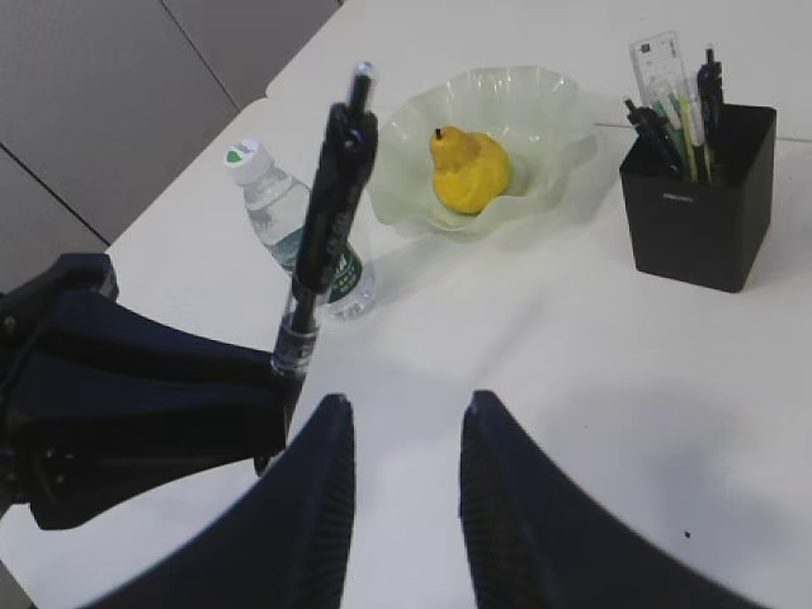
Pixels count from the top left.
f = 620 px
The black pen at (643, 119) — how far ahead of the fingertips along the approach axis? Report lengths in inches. Around 12.6 inches.
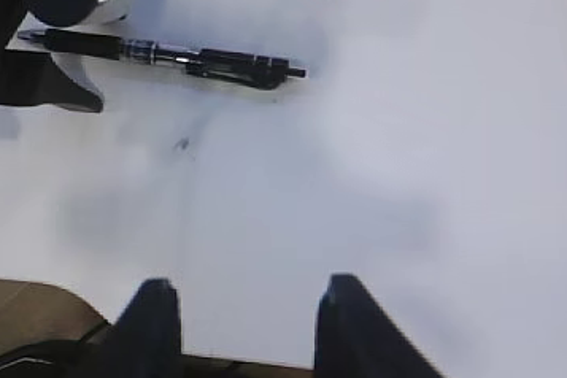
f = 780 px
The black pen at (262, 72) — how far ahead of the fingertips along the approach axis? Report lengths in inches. Around 9.9 inches.
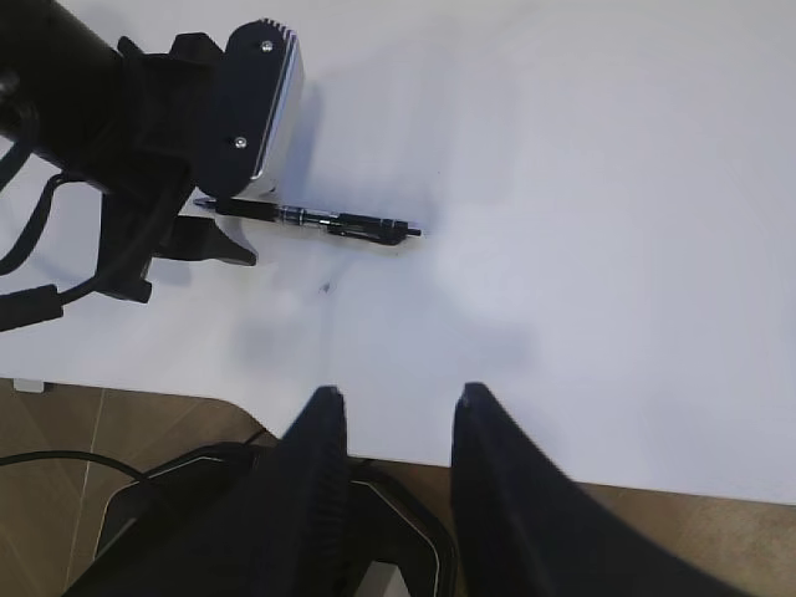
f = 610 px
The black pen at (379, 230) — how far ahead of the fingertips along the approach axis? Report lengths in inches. Around 9.8 inches.
